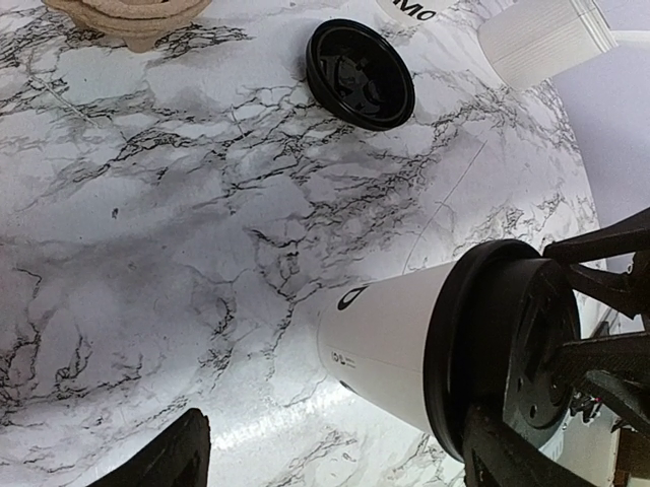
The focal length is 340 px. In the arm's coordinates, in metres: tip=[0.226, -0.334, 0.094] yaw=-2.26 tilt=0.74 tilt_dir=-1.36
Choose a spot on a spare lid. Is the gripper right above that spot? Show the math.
Spare lid: at (362, 73)
Going straight down, the gripper lands at: (250, 370)
Offset right in the image ≈ 0.079 m
Offset up in the image ≈ 0.203 m
Image right, in the arm's axes = (cos(yaw), sin(yaw)) = (cos(-2.26), sin(-2.26)) = (-0.636, -0.772)
Image up, in the arm's axes = (-sin(yaw), cos(yaw)) = (0.772, -0.636)
Move = offset right · image right + offset up · image up = 0.079 · (-0.636, -0.772) + 0.203 · (0.772, -0.636) = (0.106, -0.190) m
Target = tip + move = (0.226, -0.334) + (0.106, -0.190) = (0.332, -0.524) m
Length of the move = √(0.106² + (-0.190)²) = 0.218 m
Lined up (within 0.02 m)? 0.218 ≥ 0.02, so no
